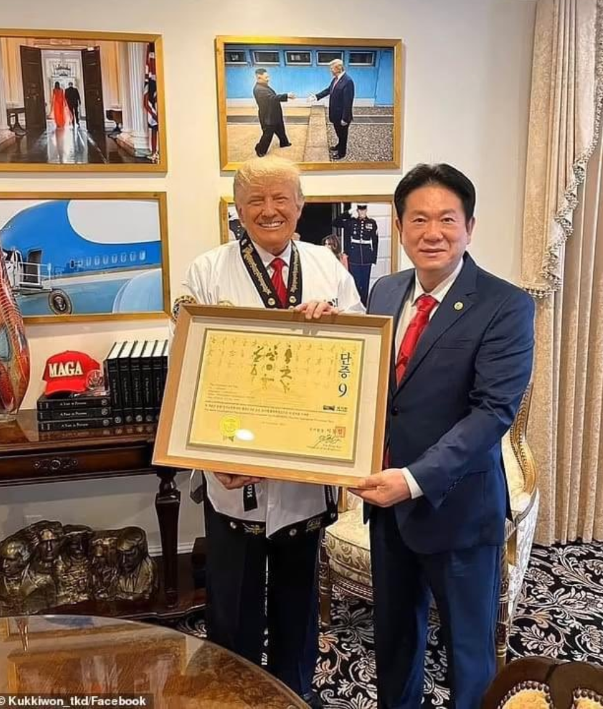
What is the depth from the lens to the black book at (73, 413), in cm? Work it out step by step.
Edges: (37, 416), (110, 412)
True size across the view ≈ 26.7 cm
Size in the image = √((110 − 37)² + (416 − 412)²) = 73 px
Focal length ≈ 690 px
Distance from the camera = focal length × true size ÷ size in the image = 690 × 26.7 ÷ 73 = 252.4 cm
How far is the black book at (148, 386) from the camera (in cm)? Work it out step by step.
Edges: (148, 341), (146, 420)
True size across the view ≈ 29.5 cm
Size in the image = √((148 − 146)² + (420 − 341)²) = 79 px
Distance from the camera = focal length × true size ÷ size in the image = 690 × 29.5 ÷ 79 = 257.7 cm
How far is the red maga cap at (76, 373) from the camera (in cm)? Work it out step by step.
Edges: (42, 373), (101, 373)
True size across the view ≈ 22.9 cm
Size in the image = 101 − 42 = 59 px
Distance from the camera = focal length × true size ÷ size in the image = 690 × 22.9 ÷ 59 = 267.8 cm
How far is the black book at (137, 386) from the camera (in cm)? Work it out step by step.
Edges: (136, 341), (136, 420)
True size across the view ≈ 29.4 cm
Size in the image = 420 − 341 = 79 px
Distance from the camera = focal length × true size ÷ size in the image = 690 × 29.4 ÷ 79 = 256.8 cm
